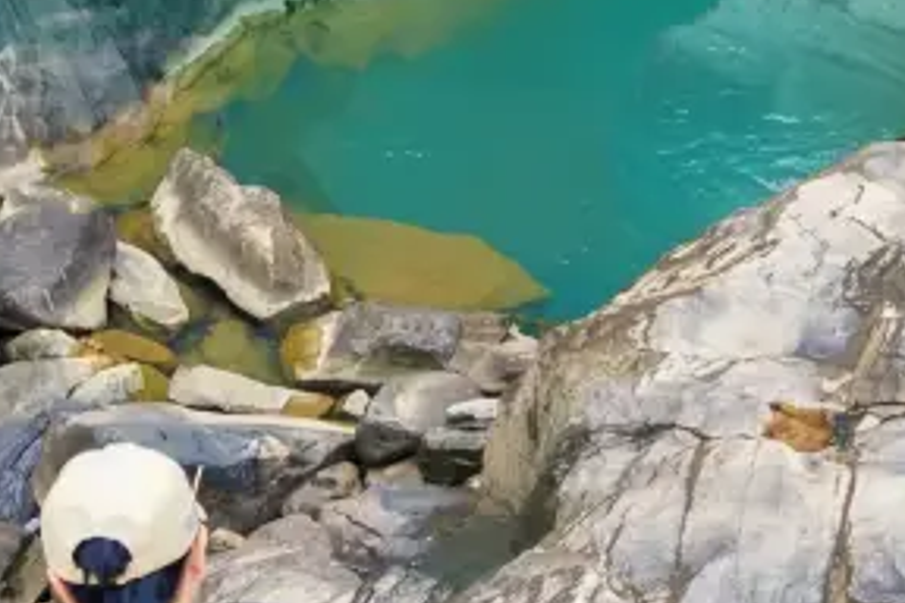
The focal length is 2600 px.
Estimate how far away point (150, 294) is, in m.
7.80
